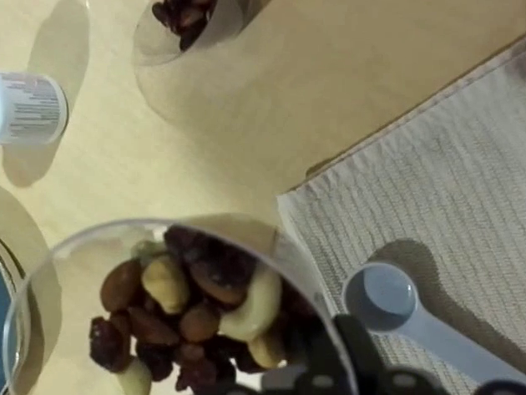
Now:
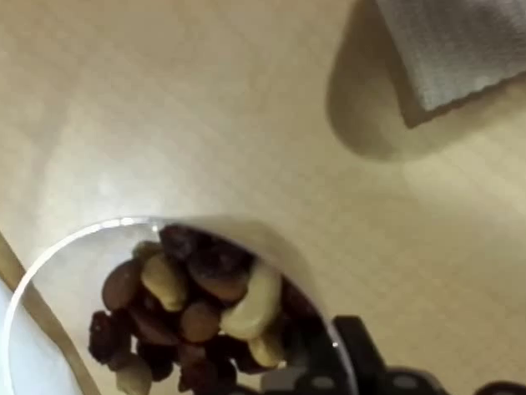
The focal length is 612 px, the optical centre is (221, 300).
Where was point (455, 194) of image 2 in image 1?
out of view
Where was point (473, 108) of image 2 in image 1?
out of view
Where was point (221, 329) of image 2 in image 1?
moved
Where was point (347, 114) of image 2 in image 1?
out of view
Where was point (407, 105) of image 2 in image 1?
out of view
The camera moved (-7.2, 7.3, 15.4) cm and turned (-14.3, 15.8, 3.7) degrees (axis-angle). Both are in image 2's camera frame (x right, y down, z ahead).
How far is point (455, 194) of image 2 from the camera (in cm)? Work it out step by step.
Match in image 1: out of view, so can't triangulate
Depth ~ 27.7 cm
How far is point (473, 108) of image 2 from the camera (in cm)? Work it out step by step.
Match in image 1: out of view, so can't triangulate
Depth ~ 25.9 cm
